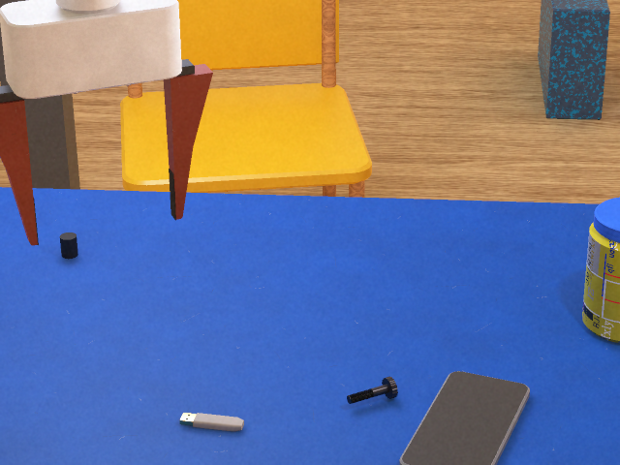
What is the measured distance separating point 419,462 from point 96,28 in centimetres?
48.6

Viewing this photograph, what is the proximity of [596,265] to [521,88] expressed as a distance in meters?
2.886

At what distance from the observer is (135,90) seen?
2.976 meters

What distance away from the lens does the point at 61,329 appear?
57.23 inches

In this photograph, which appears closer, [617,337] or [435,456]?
[435,456]

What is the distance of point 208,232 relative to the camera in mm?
1629

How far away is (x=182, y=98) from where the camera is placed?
1.004 metres

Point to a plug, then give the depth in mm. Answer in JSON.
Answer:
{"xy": [212, 421], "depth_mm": 1302}

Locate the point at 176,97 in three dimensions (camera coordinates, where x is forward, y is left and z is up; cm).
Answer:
(100.2, 8.7, 8.8)

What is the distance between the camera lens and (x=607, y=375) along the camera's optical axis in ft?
4.508

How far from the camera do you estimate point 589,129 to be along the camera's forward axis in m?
3.983

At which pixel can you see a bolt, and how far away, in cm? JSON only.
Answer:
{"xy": [376, 391], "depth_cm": 133.2}

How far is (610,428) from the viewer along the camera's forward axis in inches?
51.18

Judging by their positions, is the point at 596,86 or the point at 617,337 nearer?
the point at 617,337

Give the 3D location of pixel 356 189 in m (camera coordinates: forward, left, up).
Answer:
(2.705, -0.083, 0.076)

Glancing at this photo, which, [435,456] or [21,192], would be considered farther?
[435,456]

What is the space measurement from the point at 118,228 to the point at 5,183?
215.1 cm

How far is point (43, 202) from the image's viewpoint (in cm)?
169.8

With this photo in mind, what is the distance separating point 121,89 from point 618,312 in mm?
3003
